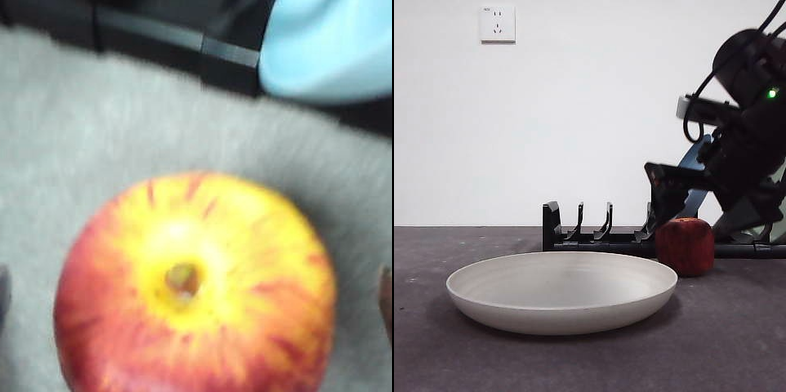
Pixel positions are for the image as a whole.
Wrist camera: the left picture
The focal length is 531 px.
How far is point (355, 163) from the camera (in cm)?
19.6
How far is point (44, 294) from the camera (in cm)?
18.6
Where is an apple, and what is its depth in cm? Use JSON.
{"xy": [195, 307], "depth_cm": 11.7}
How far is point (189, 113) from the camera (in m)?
0.212
